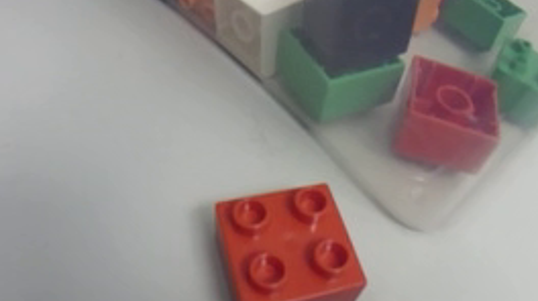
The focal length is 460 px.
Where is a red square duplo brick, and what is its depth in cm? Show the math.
Location: (292, 257)
Opposite edges: (225, 270), (349, 239)
Span in pixels = sqrt((349 - 225)^2 + (270 - 239)^2) = 128 px
Actual span: about 3.2 cm
Depth = focal length * actual span / span in pixels = 460 * 3.2 / 128 = 11.5 cm
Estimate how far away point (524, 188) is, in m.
0.163
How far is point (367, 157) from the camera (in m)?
0.140
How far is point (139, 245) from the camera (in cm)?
13.1
